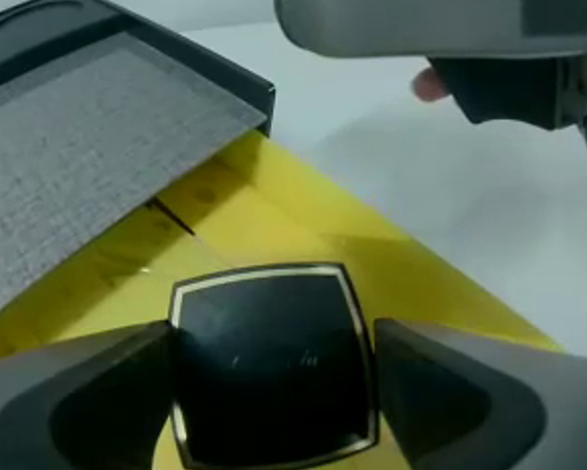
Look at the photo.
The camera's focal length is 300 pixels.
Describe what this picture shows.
A gripper's two fingers are on either side of a dark, glossy square object with a pale rim, above a yellow surface beside a grey textured panel, with a grey and black device at the upper right.
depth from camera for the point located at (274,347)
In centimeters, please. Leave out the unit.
10.9
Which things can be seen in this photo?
A dark square object with a pale rim, two gripper fingers, a yellow panel, a grey textured panel with a dark edge, a white surface, and part of a grey and black device with a fingertip beside it.
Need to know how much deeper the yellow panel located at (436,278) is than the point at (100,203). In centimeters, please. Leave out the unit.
4.2
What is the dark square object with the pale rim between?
The two gripper fingers
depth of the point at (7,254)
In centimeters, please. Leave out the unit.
9.1
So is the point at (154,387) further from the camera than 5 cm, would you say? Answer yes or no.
Yes
